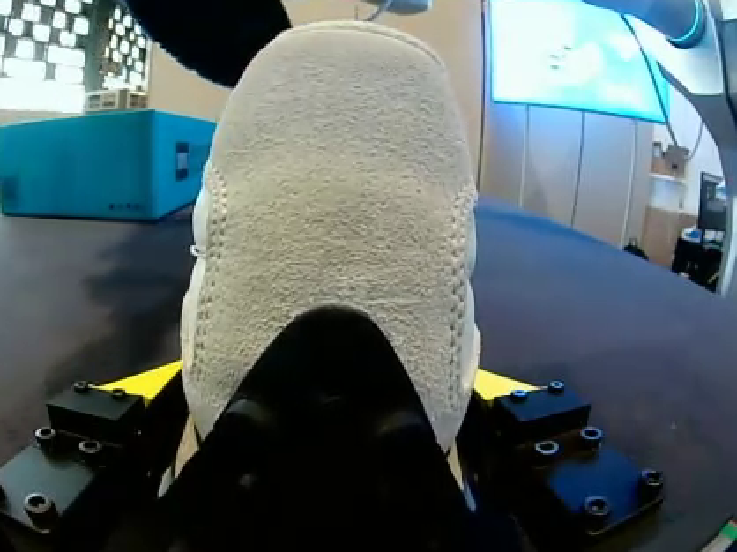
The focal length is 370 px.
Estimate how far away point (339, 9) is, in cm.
213.1
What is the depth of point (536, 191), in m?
2.160
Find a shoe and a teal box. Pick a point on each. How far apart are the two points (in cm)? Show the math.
Shoe: at (337, 198), depth ≈ 8.4 cm
Teal box: at (110, 164), depth ≈ 41.8 cm
Difference across the image ≈ 28.2 cm
Depth difference = 41.8 − 8.4 = 33.4 cm
Straight-line distance = √(difference across the image² + depth difference²) = √(28.2² + 33.4²) = 43.7 cm
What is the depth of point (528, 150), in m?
2.097
